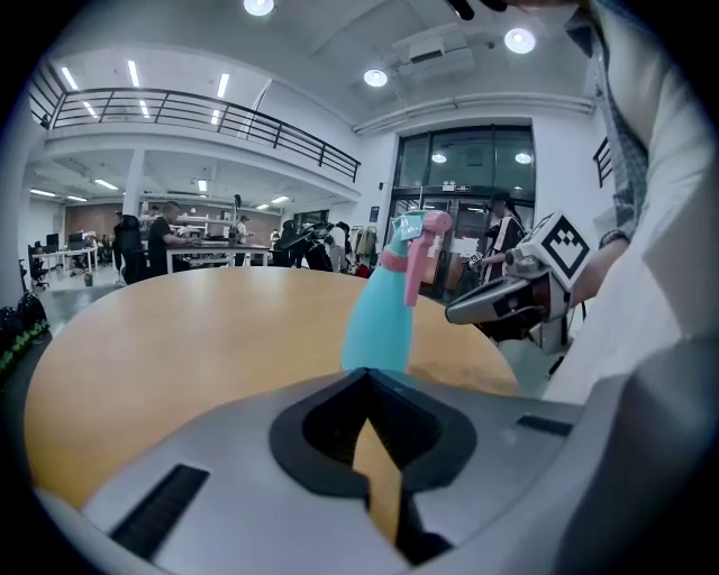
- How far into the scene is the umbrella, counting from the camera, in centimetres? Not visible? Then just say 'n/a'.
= n/a
